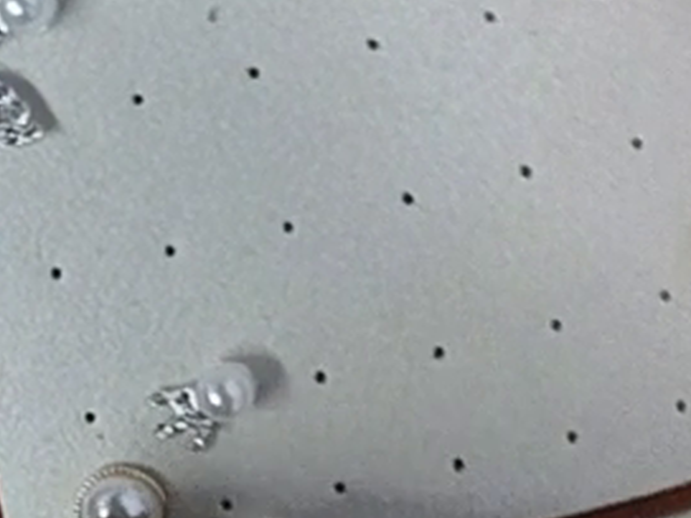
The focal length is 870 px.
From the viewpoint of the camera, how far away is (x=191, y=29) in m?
0.100

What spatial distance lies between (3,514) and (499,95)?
82 millimetres

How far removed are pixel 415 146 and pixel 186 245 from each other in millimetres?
29

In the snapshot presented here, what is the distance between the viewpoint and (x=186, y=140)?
101 mm

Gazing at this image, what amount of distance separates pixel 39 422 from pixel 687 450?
82 mm

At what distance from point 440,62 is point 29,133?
0.164ft

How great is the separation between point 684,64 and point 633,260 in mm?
24

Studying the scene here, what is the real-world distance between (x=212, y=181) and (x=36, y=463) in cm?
4.3

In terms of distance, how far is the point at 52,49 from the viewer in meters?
0.099

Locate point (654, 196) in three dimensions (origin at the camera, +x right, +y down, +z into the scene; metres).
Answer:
(0.038, -0.006, 0.102)

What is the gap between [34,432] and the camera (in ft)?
0.343

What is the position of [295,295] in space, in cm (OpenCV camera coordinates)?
(-0.6, 0.4, 10.3)

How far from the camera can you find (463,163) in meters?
0.102

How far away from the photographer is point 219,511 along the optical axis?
106 millimetres

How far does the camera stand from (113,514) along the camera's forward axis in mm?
104

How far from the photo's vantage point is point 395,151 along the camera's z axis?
102mm

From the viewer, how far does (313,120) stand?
0.332 feet

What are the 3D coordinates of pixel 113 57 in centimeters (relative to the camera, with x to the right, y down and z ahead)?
(-2.8, -2.4, 10.0)
